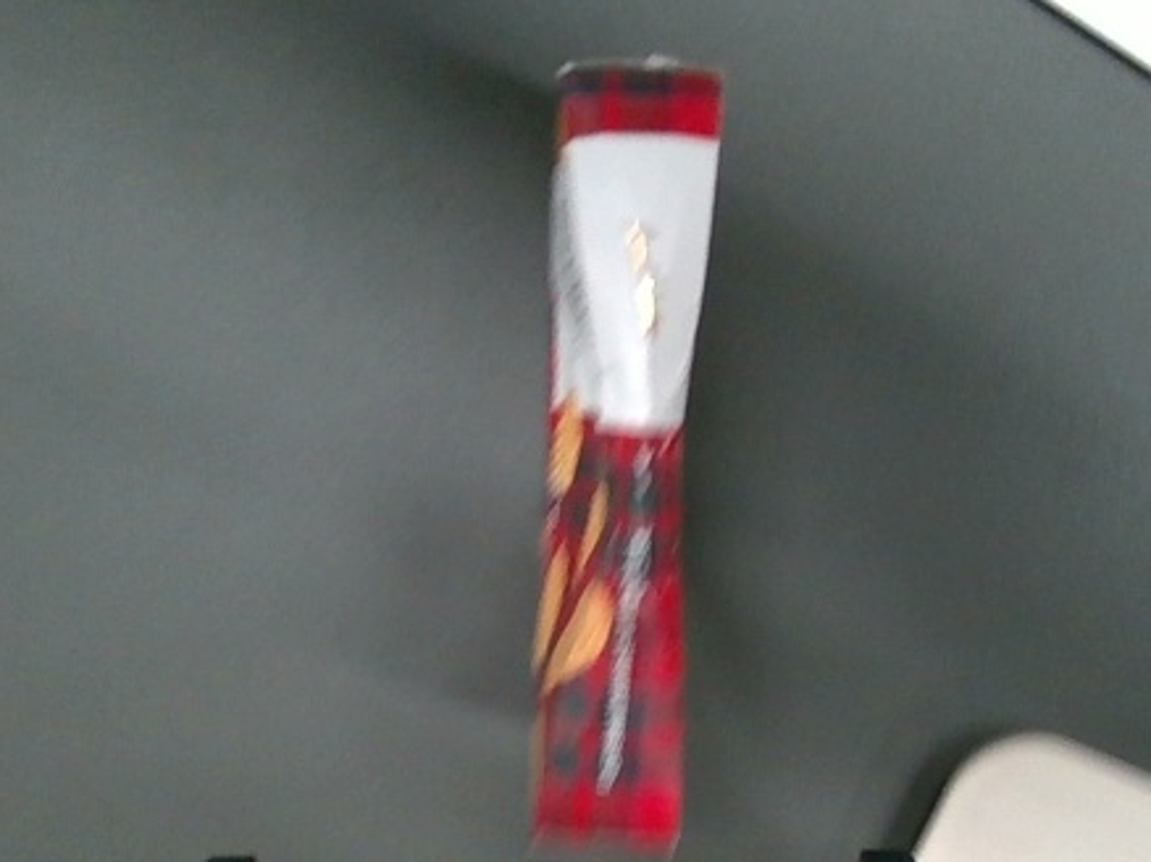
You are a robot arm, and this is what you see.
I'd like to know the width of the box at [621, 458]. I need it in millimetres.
38 mm.
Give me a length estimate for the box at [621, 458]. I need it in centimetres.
21.4 cm.
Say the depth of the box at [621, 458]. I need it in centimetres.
28.1 cm.
